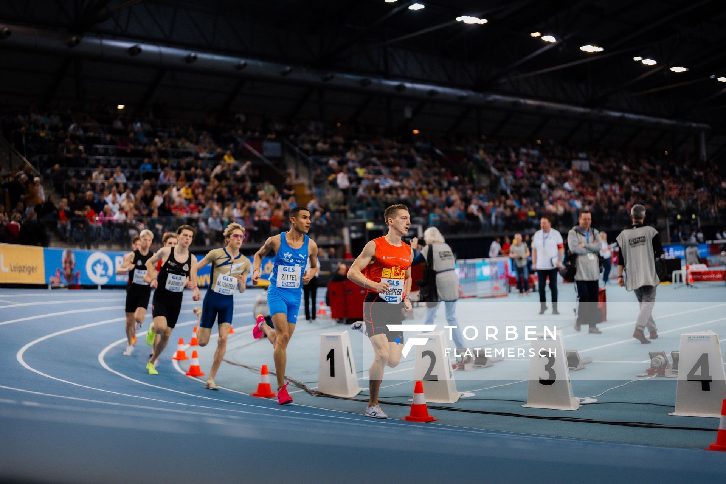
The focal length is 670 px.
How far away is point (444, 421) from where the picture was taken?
604 centimetres

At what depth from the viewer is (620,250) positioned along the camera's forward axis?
9742mm

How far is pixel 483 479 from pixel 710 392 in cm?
464

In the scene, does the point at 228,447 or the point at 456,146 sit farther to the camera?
the point at 456,146

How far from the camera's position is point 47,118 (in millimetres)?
25297

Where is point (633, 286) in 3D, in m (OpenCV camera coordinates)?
(3.79, 0.63, 9.41)

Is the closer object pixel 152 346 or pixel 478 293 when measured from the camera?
pixel 152 346

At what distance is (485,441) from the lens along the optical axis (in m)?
2.04

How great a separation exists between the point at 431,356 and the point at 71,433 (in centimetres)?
516

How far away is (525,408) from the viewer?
20.9 ft

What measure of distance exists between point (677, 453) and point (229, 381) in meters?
7.42

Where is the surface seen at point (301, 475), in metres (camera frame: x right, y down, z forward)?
(-0.17, 0.65, 1.88)

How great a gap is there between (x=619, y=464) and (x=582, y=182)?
42.1 metres

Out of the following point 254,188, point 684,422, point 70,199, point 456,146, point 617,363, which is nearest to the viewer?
point 684,422

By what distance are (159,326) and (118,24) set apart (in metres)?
21.7

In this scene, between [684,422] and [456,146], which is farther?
[456,146]

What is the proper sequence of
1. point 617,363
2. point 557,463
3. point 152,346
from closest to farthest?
1. point 557,463
2. point 617,363
3. point 152,346

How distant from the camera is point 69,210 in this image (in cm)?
2003

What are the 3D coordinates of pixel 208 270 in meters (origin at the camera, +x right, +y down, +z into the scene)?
(-4.79, 0.88, 20.94)

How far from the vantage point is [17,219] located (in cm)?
1794

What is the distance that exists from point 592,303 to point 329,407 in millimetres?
6223

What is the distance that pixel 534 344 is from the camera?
6.41m

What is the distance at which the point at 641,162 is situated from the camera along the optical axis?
165 feet
